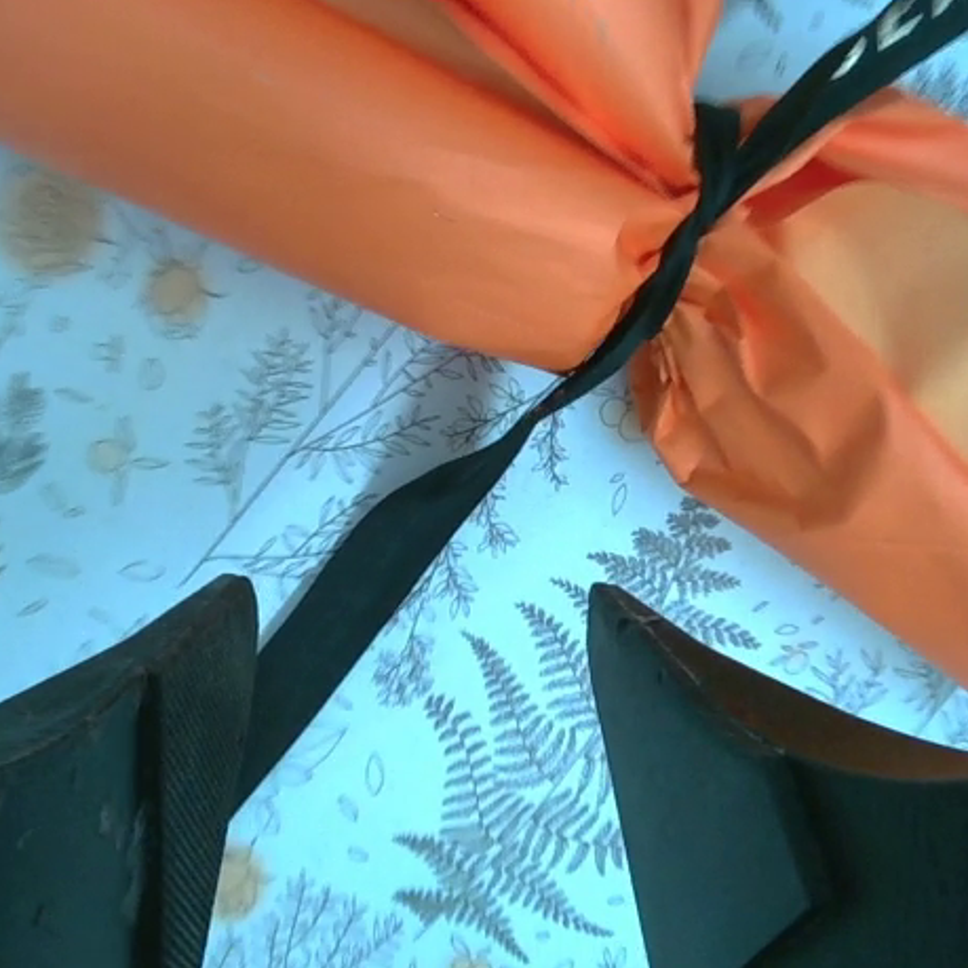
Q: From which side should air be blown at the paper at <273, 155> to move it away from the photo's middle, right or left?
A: right
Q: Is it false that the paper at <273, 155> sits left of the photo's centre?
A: no
